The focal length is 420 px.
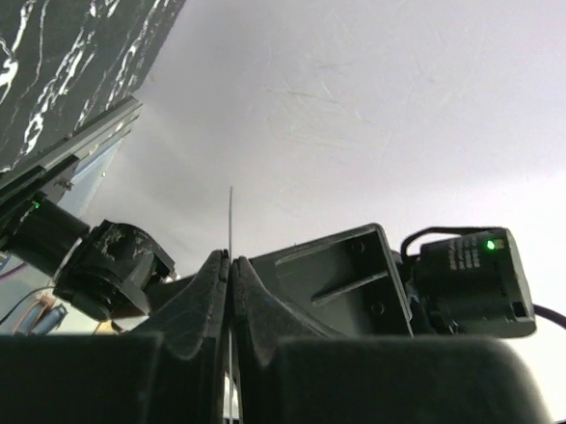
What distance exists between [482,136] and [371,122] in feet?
0.479

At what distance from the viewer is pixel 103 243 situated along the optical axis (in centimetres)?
37.1

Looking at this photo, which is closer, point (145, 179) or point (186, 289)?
point (186, 289)

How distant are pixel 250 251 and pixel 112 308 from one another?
36.1cm

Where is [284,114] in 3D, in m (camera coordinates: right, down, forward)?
(0.001, -0.138, 0.594)

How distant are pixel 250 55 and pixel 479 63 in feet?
0.947

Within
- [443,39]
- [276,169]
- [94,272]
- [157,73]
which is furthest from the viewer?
[276,169]

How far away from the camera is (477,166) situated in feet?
1.990

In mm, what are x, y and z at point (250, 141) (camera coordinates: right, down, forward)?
(-50, -105, 617)

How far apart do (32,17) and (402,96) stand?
46.6 cm

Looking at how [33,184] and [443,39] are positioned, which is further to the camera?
[443,39]

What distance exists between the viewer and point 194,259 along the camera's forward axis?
733mm

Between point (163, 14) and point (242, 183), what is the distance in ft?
0.916

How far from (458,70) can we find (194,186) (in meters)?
0.404

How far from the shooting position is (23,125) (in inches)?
10.90

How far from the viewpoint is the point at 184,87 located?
1.922 ft

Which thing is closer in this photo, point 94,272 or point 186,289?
point 186,289

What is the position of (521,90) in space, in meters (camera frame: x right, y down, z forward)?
(0.297, -0.153, 0.556)

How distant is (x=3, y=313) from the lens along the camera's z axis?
579 millimetres

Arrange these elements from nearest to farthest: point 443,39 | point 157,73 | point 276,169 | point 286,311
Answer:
point 286,311, point 443,39, point 157,73, point 276,169

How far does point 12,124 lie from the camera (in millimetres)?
260

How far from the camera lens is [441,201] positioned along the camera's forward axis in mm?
636

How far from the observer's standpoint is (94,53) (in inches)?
12.78
